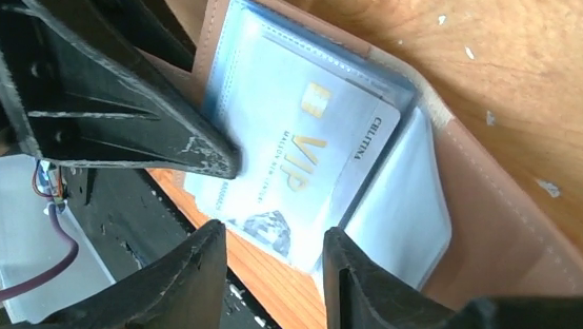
Range to the tan cover at (510,257)? ~13.4cm
Sideways adjustment for the tan cover at (510,257)? Right by 7.2cm
